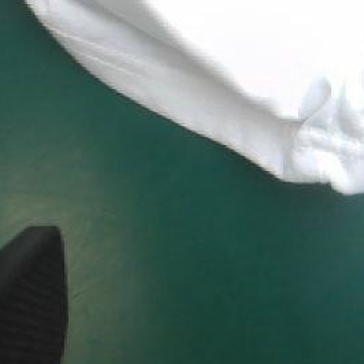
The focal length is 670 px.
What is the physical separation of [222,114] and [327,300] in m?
0.078

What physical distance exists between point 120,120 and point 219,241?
2.25 inches

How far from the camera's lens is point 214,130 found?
0.240 m

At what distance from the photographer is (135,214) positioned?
0.255 metres

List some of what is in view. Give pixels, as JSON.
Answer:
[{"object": "T-shirt", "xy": [249, 5]}]

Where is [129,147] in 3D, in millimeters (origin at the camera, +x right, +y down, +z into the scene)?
(-19, -13, 252)

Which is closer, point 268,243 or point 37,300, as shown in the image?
point 37,300

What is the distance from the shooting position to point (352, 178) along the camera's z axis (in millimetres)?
215

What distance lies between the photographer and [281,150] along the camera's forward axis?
227 mm

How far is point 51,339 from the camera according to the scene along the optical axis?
4.59 inches

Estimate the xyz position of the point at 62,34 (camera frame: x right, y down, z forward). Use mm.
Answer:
(-42, -52, 237)

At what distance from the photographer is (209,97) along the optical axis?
0.236m

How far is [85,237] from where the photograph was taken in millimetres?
260

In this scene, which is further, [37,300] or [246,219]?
[246,219]

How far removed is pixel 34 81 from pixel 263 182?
0.093 metres

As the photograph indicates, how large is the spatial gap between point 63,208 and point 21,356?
15.8 centimetres

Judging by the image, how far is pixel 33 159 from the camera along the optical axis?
25.9 centimetres
